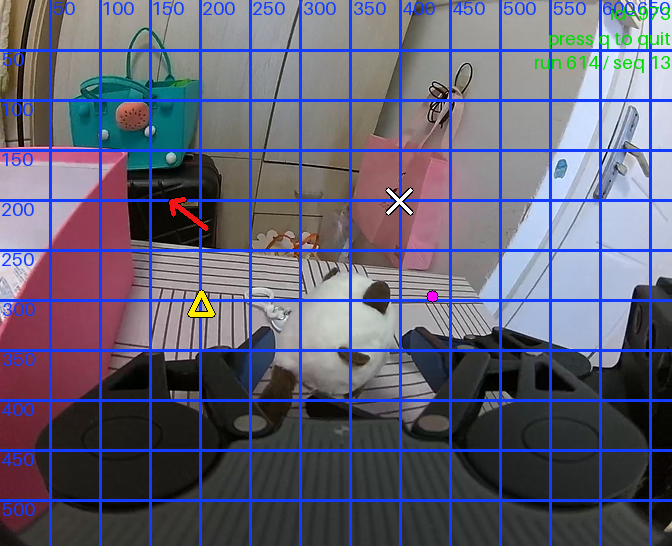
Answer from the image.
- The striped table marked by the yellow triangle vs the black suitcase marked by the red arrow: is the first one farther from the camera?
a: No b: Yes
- a
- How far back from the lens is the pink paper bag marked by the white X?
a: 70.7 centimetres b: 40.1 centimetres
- a
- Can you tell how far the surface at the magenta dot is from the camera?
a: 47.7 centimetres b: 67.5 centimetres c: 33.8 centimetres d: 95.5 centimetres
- c
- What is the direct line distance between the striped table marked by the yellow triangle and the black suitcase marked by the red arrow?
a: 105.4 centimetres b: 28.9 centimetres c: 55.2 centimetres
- c
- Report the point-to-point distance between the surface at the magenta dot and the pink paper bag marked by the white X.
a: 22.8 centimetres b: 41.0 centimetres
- b
